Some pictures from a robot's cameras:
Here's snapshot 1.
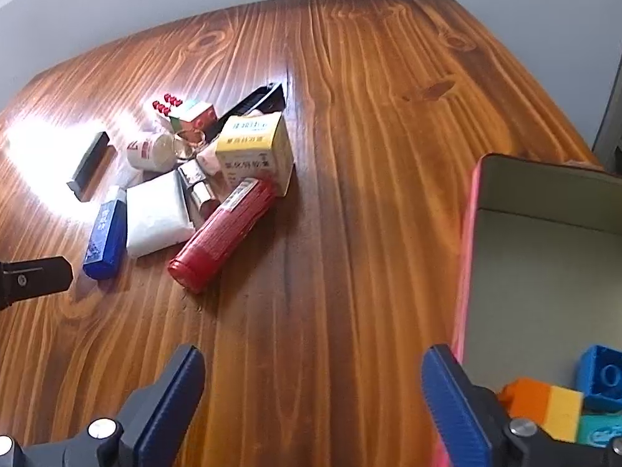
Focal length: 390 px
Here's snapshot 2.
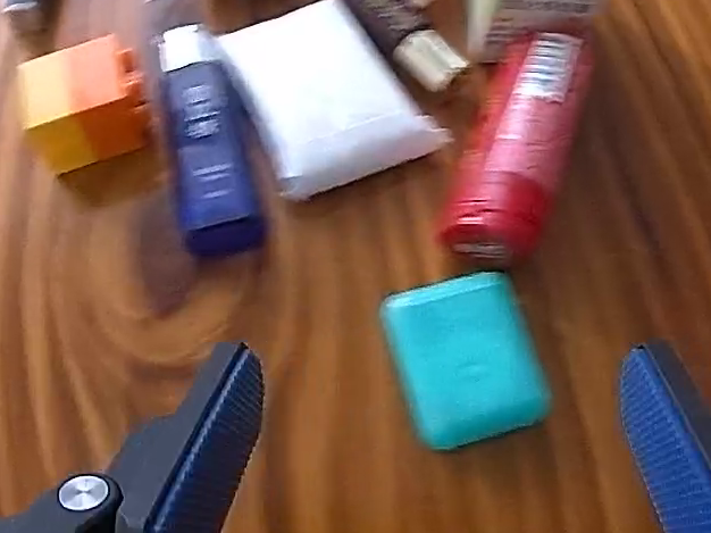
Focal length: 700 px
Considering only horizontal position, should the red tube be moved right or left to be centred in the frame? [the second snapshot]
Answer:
left
